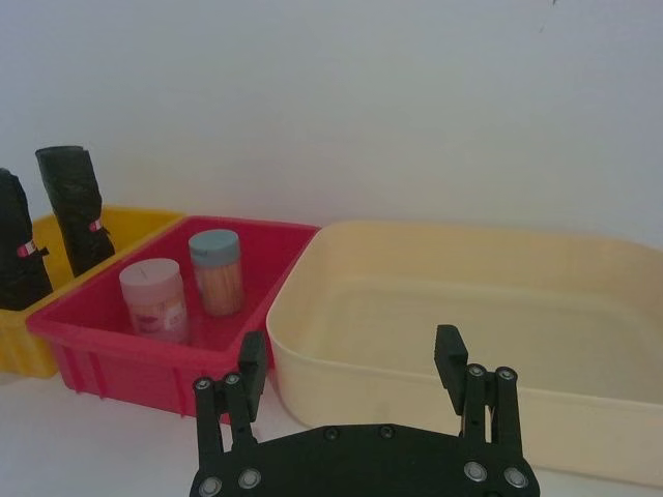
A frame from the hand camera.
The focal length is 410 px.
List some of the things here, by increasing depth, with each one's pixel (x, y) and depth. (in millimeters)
- red plastic bin: [94, 347]; 289 mm
- yellow plastic bin: [23, 353]; 340 mm
- black plastic bag roll: [24, 279]; 360 mm
- black plastic bag roll: [70, 184]; 425 mm
- beige plastic bin: [579, 319]; 430 mm

